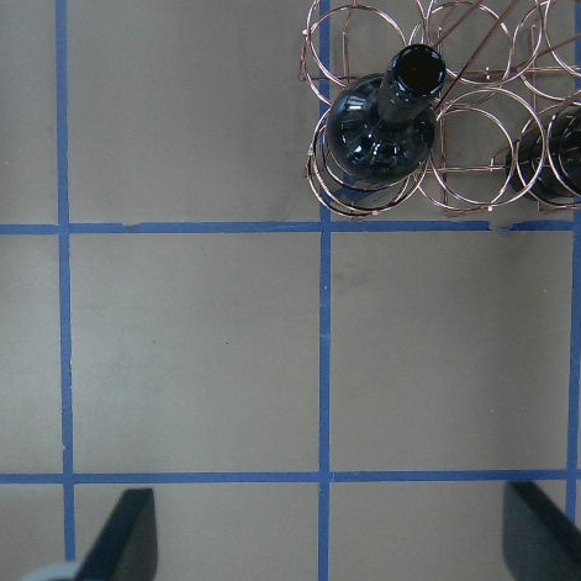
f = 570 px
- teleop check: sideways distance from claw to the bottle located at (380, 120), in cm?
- 4.6 cm right
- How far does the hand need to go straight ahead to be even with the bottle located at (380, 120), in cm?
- Approx. 19.5 cm
